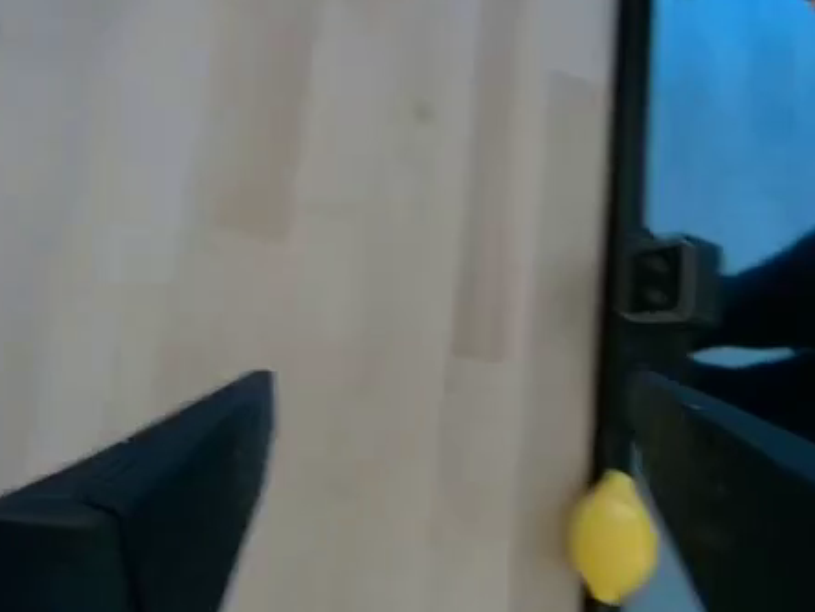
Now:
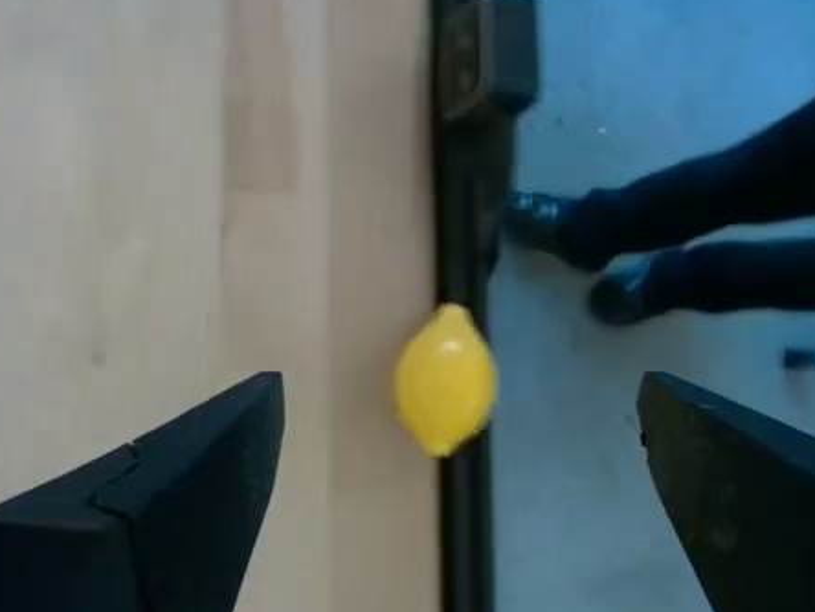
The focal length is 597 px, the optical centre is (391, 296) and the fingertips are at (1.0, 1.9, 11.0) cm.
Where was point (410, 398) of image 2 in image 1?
[584, 549]
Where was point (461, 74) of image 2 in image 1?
[648, 290]
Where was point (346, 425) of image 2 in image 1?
[519, 562]
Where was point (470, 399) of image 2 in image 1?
[637, 558]
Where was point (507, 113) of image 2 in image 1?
[688, 330]
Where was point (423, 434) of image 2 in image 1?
[593, 582]
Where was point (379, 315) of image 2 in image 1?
[551, 470]
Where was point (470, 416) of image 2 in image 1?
[636, 573]
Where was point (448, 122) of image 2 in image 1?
[627, 321]
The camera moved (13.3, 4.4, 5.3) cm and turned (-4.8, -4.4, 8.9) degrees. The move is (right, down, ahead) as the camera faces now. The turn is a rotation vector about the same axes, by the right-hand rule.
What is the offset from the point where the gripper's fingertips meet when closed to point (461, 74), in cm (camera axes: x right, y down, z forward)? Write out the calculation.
Match in image 1: (648, 290)
Lens distortion: small
Without the rotation = (648, 290) rotated by (4.8, 4.4, -8.9) degrees = (698, 194)
Disparity in x = 698 - 461 = 237 px
Pixels from centre = 698 - 391 = 307 px
Depth = (focal length · move right - pixels from centre · move ahead) / disparity = (597 · 13.3 - 307 · 5.3) / 237 = (7940.1 - 1627.1) / 237 = 6313 / 237 = 26.6 cm
Right of the camera = (x - centre x) · depth / focal length = (461 - 391) · 26.6 / 597 = 3.1 cm
Down from the camera = (y - centre y) · depth / focal length = (74 - 296) · 26.6 / 597 = -9.9 cm
Offset = (right, down, depth) - fingertips = (3.1, -9.9, 26.6) - (1.0, 1.9, 11.0) = (2.1, -11.8, 15.6) cm
Is that point where the fingertips would close? no
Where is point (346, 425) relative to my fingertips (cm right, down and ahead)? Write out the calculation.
Match in image 1: (519, 562)
Lens distortion: small
Without the rotation = (519, 562) rotated by (4.8, 4.4, -8.9) degrees = (599, 483)
Disparity in x = 599 - 346 = 253 px
Pixels from centre = 599 - 391 = 208 px
Depth = (focal length · move right - pixels from centre · move ahead) / disparity = (597 · 13.3 - 208 · 5.3) / 253 = (7940.1 - 1102.4) / 253 = 6837.7 / 253 = 27.0 cm
Right of the camera = (x - centre x) · depth / focal length = (346 - 391) · 27.0 / 597 = -2.0 cm
Down from the camera = (y - centre y) · depth / focal length = (425 - 296) · 27.0 / 597 = 5.8 cm
Offset = (right, down, depth) - fingertips = (-2.0, 5.8, 27.0) - (1.0, 1.9, 11.0) = (-3.0, 3.9, 16.0) cm
Is that point where the fingertips would close? no
